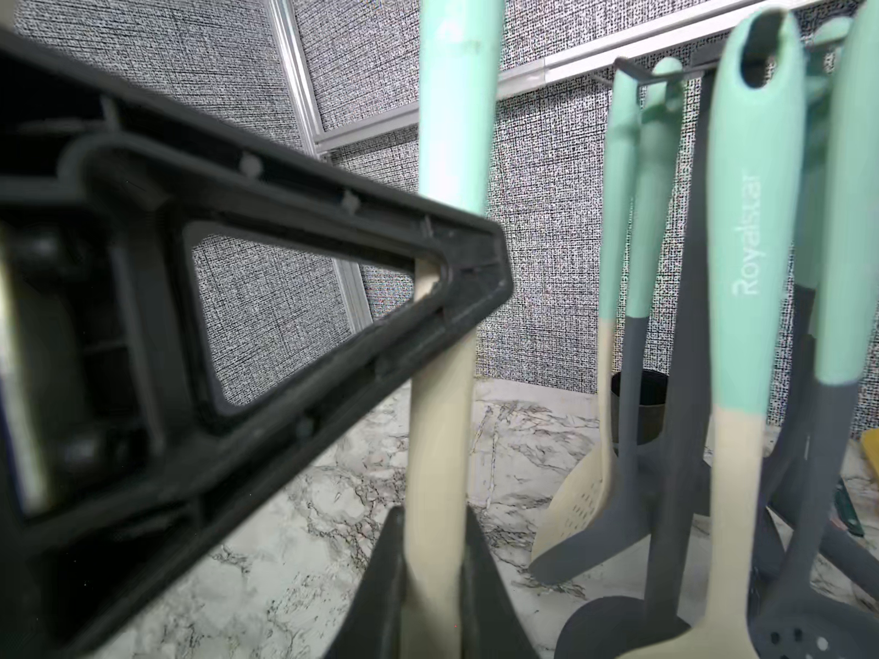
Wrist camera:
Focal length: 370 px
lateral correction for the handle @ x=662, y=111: Right
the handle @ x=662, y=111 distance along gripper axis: 0.098 m
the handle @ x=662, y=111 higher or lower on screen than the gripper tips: Higher
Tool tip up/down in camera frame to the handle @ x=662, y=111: Up
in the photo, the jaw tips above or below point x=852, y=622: Above
